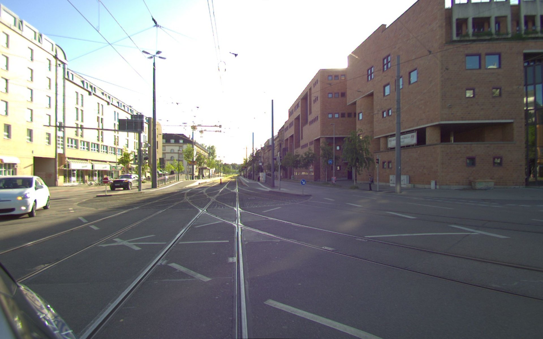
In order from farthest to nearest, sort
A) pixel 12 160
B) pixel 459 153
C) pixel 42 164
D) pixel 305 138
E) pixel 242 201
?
pixel 305 138, pixel 42 164, pixel 12 160, pixel 459 153, pixel 242 201

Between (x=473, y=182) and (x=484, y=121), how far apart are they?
595 cm

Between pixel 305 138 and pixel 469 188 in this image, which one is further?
pixel 305 138

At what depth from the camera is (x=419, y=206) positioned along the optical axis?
37.9 feet

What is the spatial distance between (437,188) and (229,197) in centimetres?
2304

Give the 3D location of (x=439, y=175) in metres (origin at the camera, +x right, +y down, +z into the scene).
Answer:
(17.09, 0.67, 27.95)

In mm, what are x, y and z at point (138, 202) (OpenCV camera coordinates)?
(-5962, 1528, 13045)

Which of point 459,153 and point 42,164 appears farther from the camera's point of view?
point 42,164

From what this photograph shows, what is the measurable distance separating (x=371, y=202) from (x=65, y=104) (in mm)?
52963

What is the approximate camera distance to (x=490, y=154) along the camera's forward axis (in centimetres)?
2732

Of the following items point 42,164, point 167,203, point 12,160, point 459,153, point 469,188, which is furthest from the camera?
point 42,164

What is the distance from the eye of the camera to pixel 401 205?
1160cm

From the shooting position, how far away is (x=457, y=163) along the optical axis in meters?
27.7

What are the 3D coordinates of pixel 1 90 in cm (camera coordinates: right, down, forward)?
(-3239, -930, 3443)

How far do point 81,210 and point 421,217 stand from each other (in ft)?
36.5

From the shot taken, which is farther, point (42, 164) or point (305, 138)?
point (305, 138)

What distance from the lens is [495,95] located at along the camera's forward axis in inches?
1077

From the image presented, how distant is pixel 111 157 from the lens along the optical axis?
6425cm

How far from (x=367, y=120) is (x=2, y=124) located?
48.3 m

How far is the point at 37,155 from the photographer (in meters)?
42.7

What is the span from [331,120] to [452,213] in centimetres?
4609

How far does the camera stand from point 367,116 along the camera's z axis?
140 feet

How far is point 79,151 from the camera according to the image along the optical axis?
51.5 m
